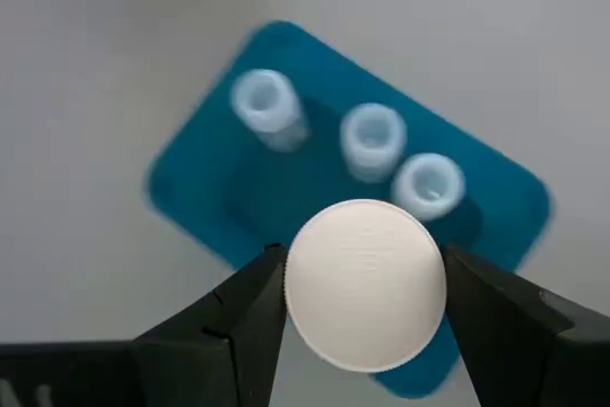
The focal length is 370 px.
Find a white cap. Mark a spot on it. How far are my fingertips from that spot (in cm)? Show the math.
Where the fingertips would meet: at (372, 263), depth ≈ 10.9 cm
White cap: at (364, 267), depth ≈ 10.4 cm
Forward = object depth − fingertip depth = 10.4 − 10.9 = -0.5 cm
Right of the fingertips ≈ -0.3 cm
Down from the fingertips ≈ 0.0 cm
Straight-line distance = √(forward² + right² + down²) = √((-0.5)² + (-0.3)² + 0.0²) = 0.6 cm
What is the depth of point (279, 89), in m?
0.21
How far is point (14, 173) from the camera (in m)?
0.29
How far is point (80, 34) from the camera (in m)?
0.30
